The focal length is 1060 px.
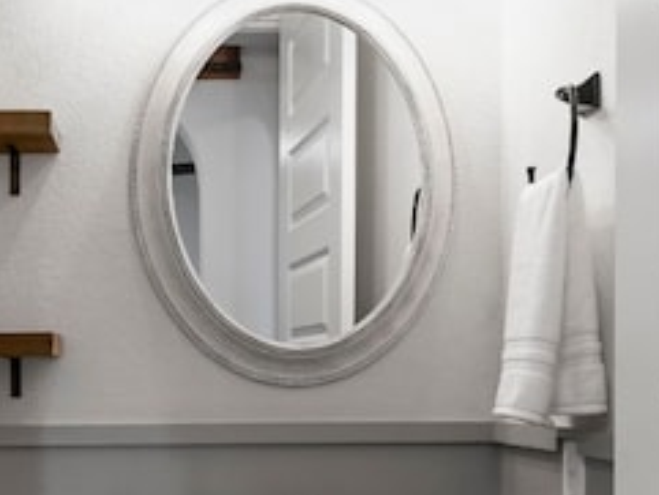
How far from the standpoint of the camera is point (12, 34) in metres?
2.05

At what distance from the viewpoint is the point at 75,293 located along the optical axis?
2.02 metres

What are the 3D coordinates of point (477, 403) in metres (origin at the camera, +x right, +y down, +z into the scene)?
(0.29, 0.31, 2.15)

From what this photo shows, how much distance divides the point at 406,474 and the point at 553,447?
0.39 meters

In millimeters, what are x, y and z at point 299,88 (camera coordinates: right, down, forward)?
(-64, -307, 2127)

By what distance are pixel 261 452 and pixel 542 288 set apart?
687 millimetres

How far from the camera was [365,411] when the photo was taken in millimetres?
2110

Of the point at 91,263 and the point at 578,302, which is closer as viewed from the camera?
the point at 578,302

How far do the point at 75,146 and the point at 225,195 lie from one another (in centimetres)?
31

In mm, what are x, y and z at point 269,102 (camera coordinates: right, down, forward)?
(-122, -282, 2121)

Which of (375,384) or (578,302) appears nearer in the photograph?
(578,302)

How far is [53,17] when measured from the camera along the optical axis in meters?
2.06

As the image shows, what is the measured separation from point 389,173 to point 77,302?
66 cm

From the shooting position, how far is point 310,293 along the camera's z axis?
208 centimetres

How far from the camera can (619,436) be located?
3.74 feet

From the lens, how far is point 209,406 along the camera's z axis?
2.05 m

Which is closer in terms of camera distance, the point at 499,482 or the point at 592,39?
the point at 592,39

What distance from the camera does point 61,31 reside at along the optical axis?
206 centimetres

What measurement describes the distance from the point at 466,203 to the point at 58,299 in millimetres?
832

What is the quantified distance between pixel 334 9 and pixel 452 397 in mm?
795

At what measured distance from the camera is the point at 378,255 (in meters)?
2.12
